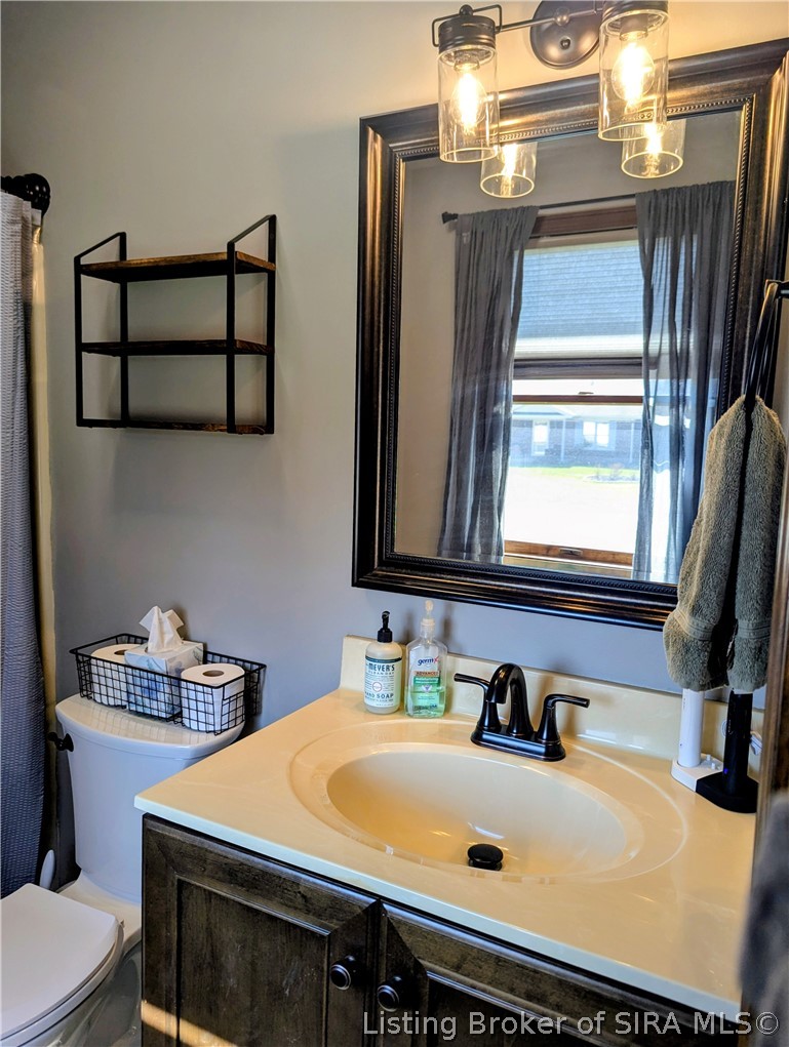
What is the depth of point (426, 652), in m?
1.264
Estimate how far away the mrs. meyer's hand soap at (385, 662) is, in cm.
131.4
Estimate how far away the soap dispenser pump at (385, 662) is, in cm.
131.4
